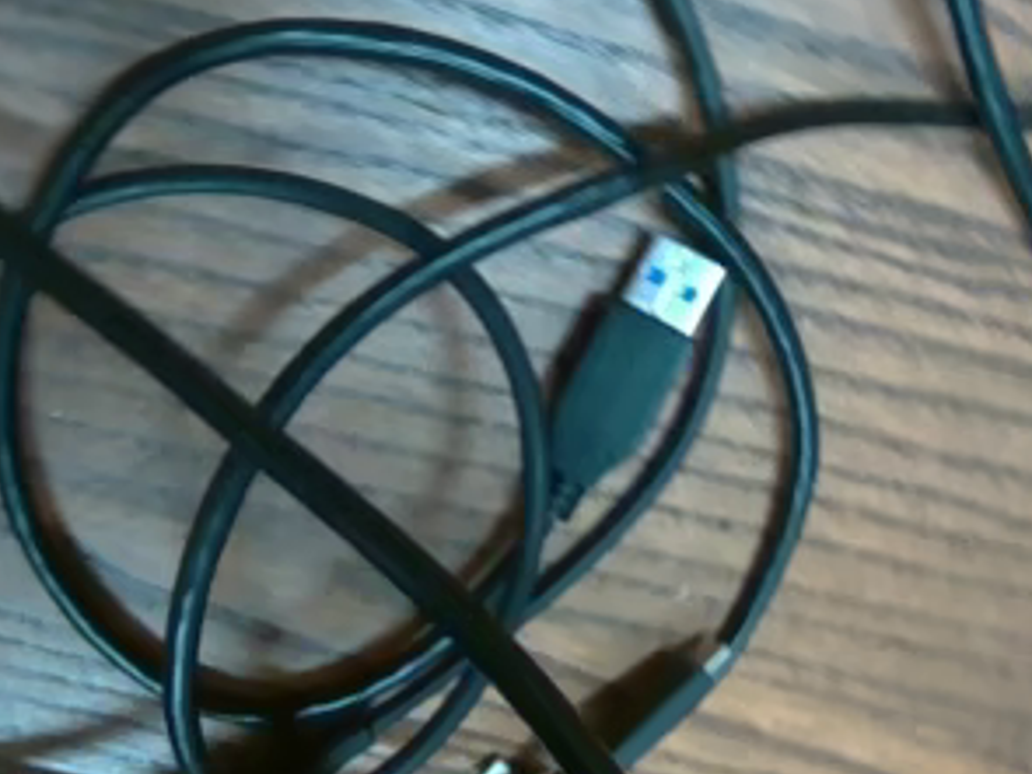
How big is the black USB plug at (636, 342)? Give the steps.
Physical size ≈ 4.5 cm
Edge pixels: (557, 502), (684, 249)
Size in pixels = √((684 - 557)² + (502 - 249)²) = 283 px
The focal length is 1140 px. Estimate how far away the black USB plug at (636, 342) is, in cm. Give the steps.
Depth = focal length · physical size / size in pixels = 1140 · 4.5 / 283 = 18.1 cm
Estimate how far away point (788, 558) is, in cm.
20.6
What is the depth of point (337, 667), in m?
0.194
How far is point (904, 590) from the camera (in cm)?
21.8
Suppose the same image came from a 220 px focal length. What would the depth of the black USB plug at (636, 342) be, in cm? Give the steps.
Depth = focal length · physical size / size in pixels = 220 · 4.5 / 283 = 3.5 cm
